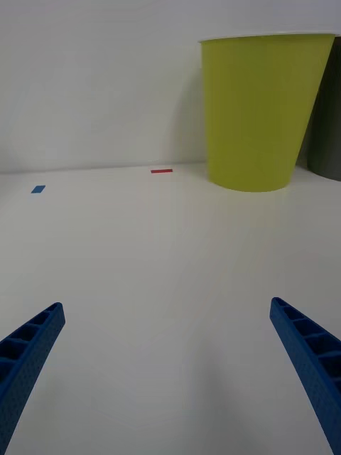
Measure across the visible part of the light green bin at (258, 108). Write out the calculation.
Actual size ≈ 22.8 cm
Opposite edges: (267, 36), (272, 189)
Size in pixels = √((272 - 267)² + (189 - 36)²) = 153 px
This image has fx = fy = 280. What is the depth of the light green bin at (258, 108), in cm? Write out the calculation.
Distance = focal length × actual size / size in pixels = 280 × 22.8 / 153 = 41.7 cm
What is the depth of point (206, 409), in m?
0.19
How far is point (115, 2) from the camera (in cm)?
47.5
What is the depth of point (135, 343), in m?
0.23
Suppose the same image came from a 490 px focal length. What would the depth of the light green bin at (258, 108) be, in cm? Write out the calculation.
Distance = focal length × actual size / size in pixels = 490 × 22.8 / 153 = 73.0 cm
